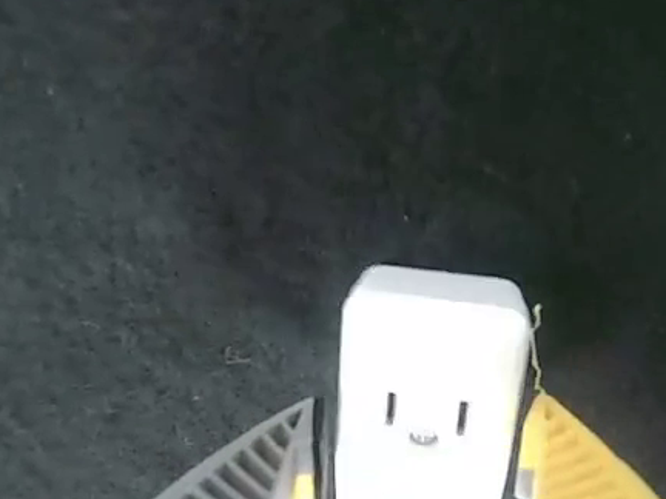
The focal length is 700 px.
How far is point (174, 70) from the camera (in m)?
0.133
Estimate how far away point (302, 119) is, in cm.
13.2
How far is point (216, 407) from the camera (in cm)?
15.2
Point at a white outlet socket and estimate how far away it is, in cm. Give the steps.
Pixel: (433, 362)
Edge pixels: (336, 414), (515, 434)
Apparent span = √((515 − 336)² + (434 − 414)²) = 180 px
Real span ≈ 2.9 cm
Depth = focal length × real span / apparent span = 700 × 2.9 / 180 = 11.3 cm
